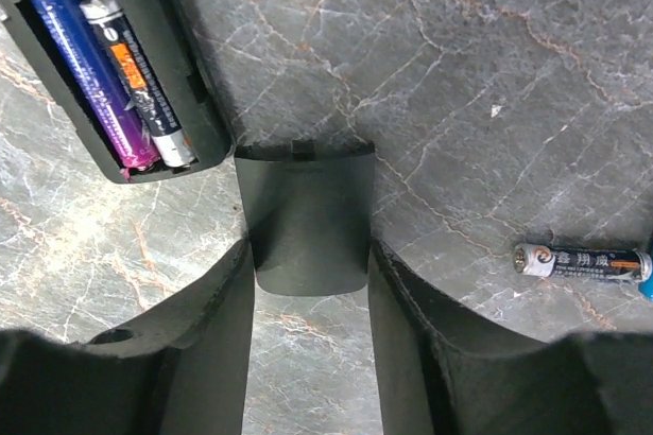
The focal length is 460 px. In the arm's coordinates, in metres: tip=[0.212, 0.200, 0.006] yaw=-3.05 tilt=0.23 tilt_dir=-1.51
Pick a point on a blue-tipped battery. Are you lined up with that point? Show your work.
Blue-tipped battery: pixel (55, 3)
Where the gripper would land: (312, 248)
Offset right in the picture: about -0.052 m
Offset up in the picture: about 0.079 m
Picture right, in the arm's axes = (cos(yaw), sin(yaw)) = (cos(-3.05), sin(-3.05)) = (-0.996, -0.091)
Picture up, in the arm's axes = (-sin(yaw), cos(yaw)) = (0.091, -0.996)
Move = offset right * picture right + offset up * picture up = -0.052 * (-0.996, -0.091) + 0.079 * (0.091, -0.996) = (0.059, -0.074) m
Target = tip + move = (0.212, 0.200) + (0.059, -0.074) = (0.271, 0.126) m
Distance to move = sqrt(0.059^2 + (-0.074)^2) = 0.095 m
Lined up (within 0.02 m)? 0.095 >= 0.02, so no
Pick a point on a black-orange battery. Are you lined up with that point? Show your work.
Black-orange battery: pixel (102, 10)
Where the gripper would land: (312, 248)
Offset right in the picture: about -0.042 m
Offset up in the picture: about 0.078 m
Picture right, in the arm's axes = (cos(yaw), sin(yaw)) = (cos(-3.05), sin(-3.05)) = (-0.996, -0.091)
Picture up, in the arm's axes = (-sin(yaw), cos(yaw)) = (0.091, -0.996)
Move = offset right * picture right + offset up * picture up = -0.042 * (-0.996, -0.091) + 0.078 * (0.091, -0.996) = (0.049, -0.074) m
Target = tip + move = (0.212, 0.200) + (0.049, -0.074) = (0.261, 0.126) m
Distance to move = sqrt(0.049^2 + (-0.074)^2) = 0.089 m
Lined up (within 0.02 m)? 0.089 >= 0.02, so no
